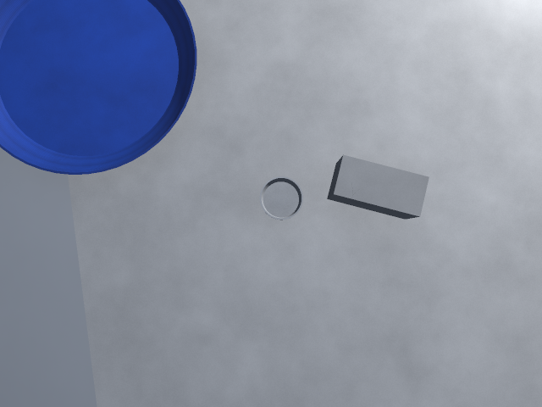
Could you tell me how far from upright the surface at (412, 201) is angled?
about 90 degrees
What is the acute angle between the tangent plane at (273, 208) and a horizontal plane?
about 1 degree
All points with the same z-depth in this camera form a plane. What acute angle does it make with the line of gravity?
about 85 degrees
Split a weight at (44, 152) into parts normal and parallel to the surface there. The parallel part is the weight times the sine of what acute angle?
about 34 degrees
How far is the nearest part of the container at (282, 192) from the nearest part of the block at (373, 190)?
about 2.1 centimeters
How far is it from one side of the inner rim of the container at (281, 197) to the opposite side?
about 3.2 centimeters
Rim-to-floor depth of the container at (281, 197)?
about 1.1 centimeters
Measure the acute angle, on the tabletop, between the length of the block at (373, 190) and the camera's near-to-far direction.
about 79 degrees
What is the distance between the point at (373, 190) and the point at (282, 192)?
about 7.3 centimeters
